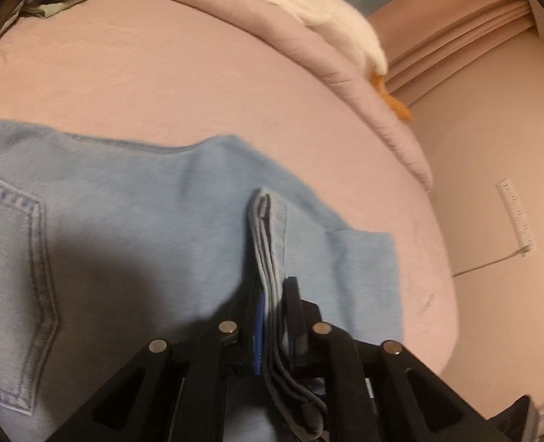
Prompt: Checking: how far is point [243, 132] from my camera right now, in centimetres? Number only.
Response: 19.6

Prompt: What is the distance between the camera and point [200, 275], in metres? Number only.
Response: 0.112

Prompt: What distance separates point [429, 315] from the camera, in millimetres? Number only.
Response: 324

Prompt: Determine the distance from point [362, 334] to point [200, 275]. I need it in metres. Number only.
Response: 0.129

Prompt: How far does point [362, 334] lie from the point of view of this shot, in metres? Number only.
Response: 0.152

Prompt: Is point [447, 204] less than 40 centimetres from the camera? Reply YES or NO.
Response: NO

